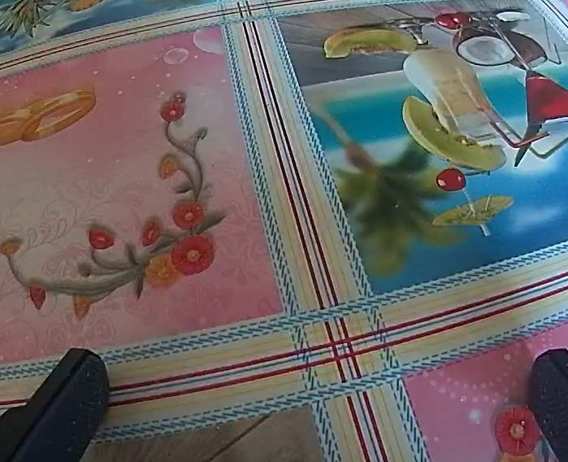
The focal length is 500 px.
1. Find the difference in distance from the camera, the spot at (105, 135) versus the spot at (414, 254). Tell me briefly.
Close to 3.1 cm.
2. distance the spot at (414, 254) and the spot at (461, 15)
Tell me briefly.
Somewhere around 12.3 cm.
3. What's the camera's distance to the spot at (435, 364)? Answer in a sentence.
It's about 11.2 cm away.
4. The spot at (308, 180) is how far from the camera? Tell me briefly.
About 14.5 cm from the camera.
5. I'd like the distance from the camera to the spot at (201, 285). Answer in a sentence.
The camera is 12.8 cm from the spot at (201, 285).
